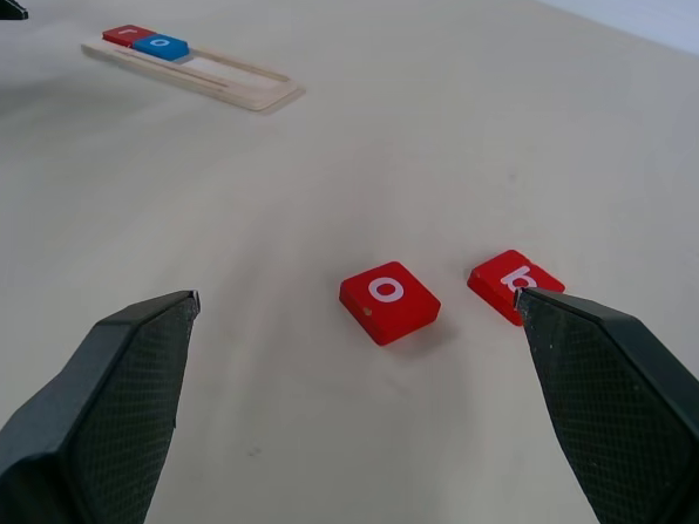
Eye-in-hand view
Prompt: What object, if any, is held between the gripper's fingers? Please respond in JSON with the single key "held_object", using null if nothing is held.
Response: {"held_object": null}

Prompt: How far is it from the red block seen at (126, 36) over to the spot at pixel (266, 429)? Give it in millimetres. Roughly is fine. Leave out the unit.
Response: 344

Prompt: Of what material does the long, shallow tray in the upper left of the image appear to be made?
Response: Light-coloured wood

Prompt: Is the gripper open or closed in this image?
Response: The gripper is open.

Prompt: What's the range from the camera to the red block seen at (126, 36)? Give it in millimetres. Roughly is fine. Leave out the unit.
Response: 358

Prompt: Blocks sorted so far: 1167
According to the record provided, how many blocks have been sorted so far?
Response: A total of 1167 blocks have been sorted so far.

